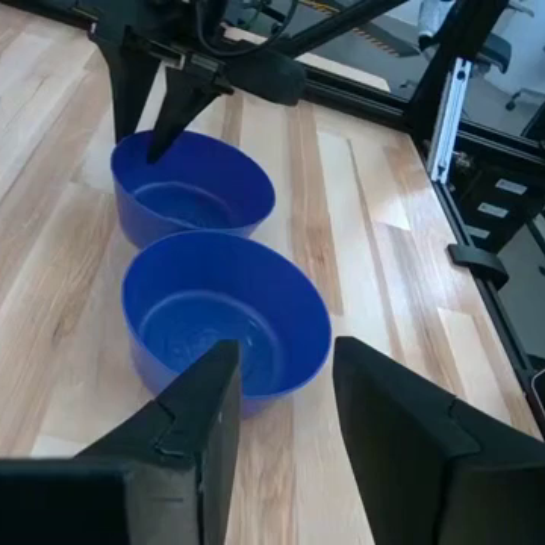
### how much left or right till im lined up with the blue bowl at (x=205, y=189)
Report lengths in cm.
left: 4.7

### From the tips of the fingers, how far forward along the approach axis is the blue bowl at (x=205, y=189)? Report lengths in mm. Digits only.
315

